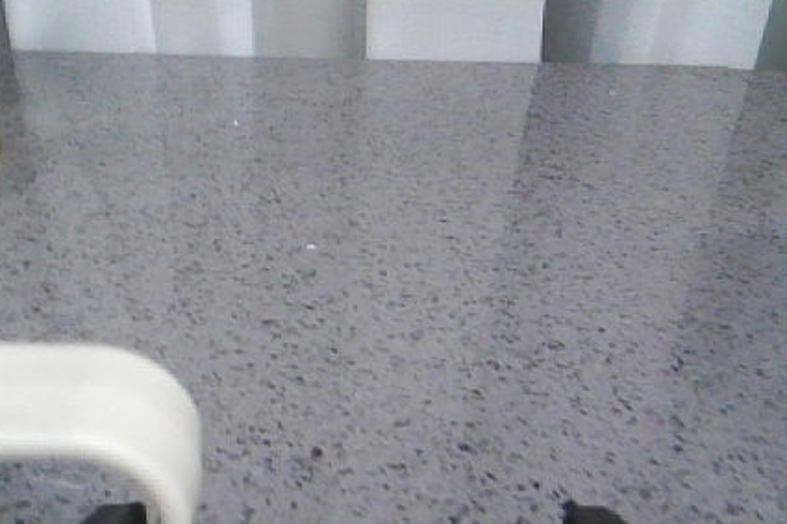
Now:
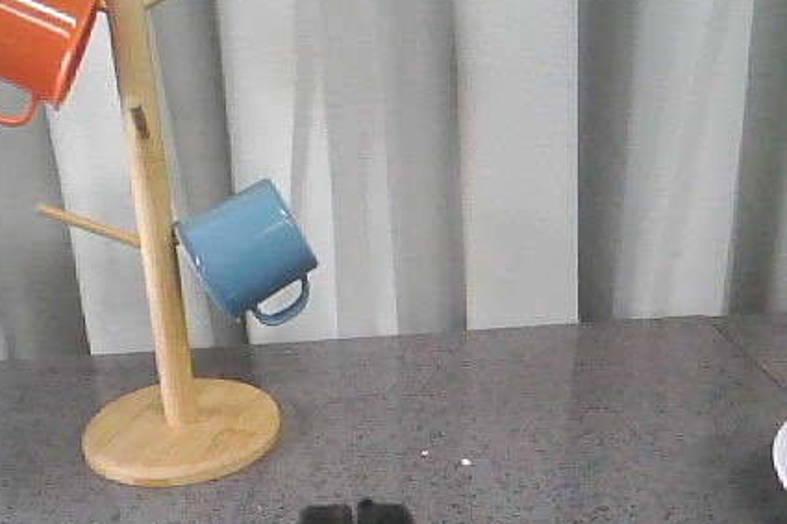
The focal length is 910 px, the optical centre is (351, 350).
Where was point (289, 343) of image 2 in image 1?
[74, 52]
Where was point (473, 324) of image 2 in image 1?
[374, 52]
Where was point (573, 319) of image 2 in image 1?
[531, 58]
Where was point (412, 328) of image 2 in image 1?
[278, 49]
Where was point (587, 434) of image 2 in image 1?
[537, 216]
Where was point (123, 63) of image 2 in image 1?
out of view
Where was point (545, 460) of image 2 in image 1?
[457, 253]
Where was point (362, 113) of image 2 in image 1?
out of view
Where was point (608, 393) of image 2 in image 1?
[577, 158]
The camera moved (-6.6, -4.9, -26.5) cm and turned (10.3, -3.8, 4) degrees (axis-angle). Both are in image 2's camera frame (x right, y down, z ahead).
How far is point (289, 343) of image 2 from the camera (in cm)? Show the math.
In image 1: (74, 52)
Lens distortion: small
Without the rotation = (74, 52) rotated by (-10.3, 3.8, -4) degrees = (135, 245)
Parallax in x = 135 - 289 = -154 px
Pixels from centre = 135 - 351 = -216 px
Depth = (focal length · move right - pixels from centre · move ahead) / parallax = (910 · (-6.6) - (-216) · (-26.5)) / (-154) = (-6006 - 5724) / (-154) = -11730 / (-154) = 76.2 cm
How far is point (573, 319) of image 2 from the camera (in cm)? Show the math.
In image 1: (531, 58)
Lens distortion: small
Without the rotation = (531, 58) rotated by (-10.3, 3.8, -4) degrees = (571, 214)
Parallax in y = 214 - 319 = -105 px
Pixels from centre = 214 - 350 = -136 px
Depth = (focal length · move down - pixels from centre · move ahead) / parallax = (910 · (-4.9) - (-136) · (-26.5)) / (-105) = (-4459 - 3604) / (-105) = -8063 / (-105) = 76.8 cm
